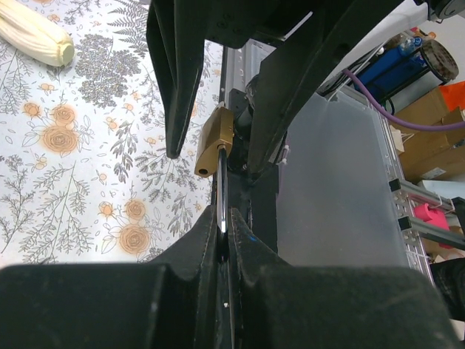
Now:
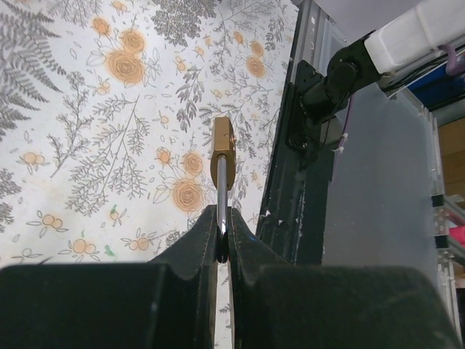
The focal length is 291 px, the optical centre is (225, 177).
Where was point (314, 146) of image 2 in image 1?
[255, 164]
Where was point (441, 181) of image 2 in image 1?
[398, 165]
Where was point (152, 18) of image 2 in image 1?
[79, 89]
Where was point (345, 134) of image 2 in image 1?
[286, 146]
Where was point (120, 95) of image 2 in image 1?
[58, 165]
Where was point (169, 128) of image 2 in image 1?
[108, 183]
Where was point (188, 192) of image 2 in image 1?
[134, 236]
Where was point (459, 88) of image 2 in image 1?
[418, 66]
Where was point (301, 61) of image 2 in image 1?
[232, 90]
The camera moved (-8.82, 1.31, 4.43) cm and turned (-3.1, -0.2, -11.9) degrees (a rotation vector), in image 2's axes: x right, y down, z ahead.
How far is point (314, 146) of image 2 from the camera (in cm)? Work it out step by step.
Same point in image 1: (255, 164)
Lens distortion: small
With the camera's turn undone = (255, 164) rotated by (3.1, 0.2, 11.9) degrees = (260, 155)
Parallax in x = 260 - 314 = -54 px
Pixels from centre = 260 - 225 = 35 px
Depth = (focal length * move right - pixels from centre * move ahead) / parallax = (291 * (-8.82) - 35 * 4.43) / (-54) = (-2566.62 - 155.05) / (-54) = -2721.67 / (-54) = 50.4 cm
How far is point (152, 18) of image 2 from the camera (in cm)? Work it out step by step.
Same point in image 1: (79, 89)
Lens distortion: small
With the camera's turn undone = (79, 89) rotated by (3.1, 0.2, 11.9) degrees = (101, 43)
Parallax in x = 101 - 152 = -51 px
Pixels from centre = 101 - 225 = -124 px
Depth = (focal length * move right - pixels from centre * move ahead) / parallax = (291 * (-8.82) - (-124) * 4.43) / (-51) = (-2566.62 - (-549.32)) / (-51) = -2017.3 / (-51) = 39.6 cm
